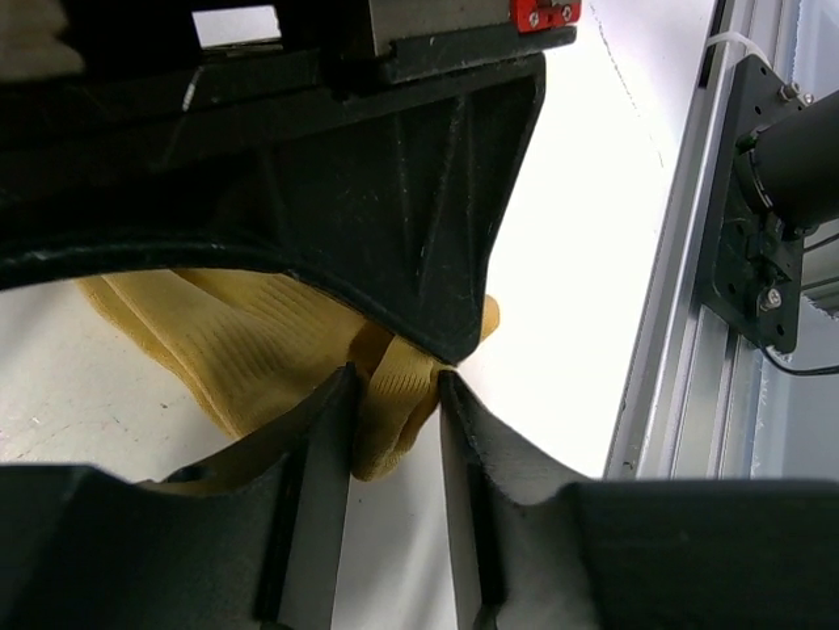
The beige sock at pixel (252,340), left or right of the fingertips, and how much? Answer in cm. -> That's 4.0 cm to the left.
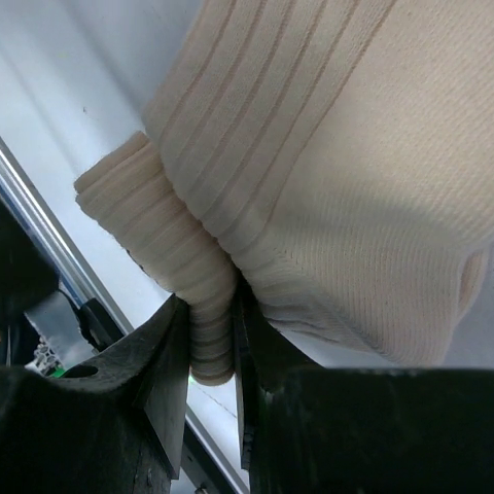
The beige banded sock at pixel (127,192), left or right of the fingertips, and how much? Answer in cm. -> That's 2.4 cm to the left.
